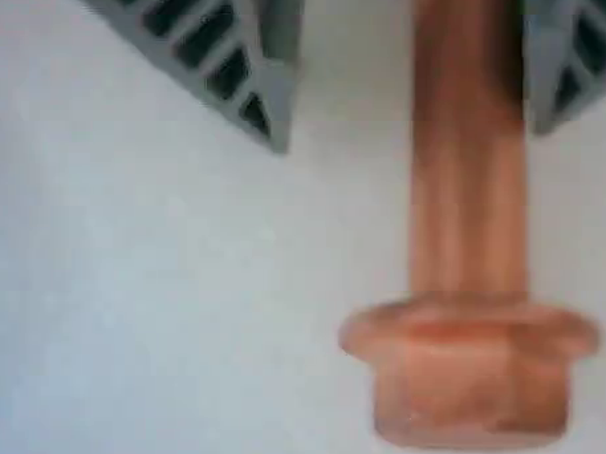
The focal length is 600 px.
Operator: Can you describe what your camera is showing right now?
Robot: A blurry copper-coloured object shaped like a flanged bolt is in view against a pale, plain background, with two grey ribbed gripper fingers at the top.
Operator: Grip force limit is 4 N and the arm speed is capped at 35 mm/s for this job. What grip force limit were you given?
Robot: 4 N
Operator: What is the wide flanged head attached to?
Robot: The end of a copper-coloured shaft
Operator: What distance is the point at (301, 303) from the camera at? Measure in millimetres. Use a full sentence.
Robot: The distance between the camera and the point at (301, 303) comes out to 116 mm.
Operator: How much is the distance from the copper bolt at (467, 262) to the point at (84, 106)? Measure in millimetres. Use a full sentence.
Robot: The distance from the copper bolt at (467, 262) to the point at (84, 106) is 71 mm.
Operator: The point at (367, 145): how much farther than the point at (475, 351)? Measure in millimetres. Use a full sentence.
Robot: From the viewpoint, the point at (367, 145) is farther than the point at (475, 351) by approximately 28 mm.
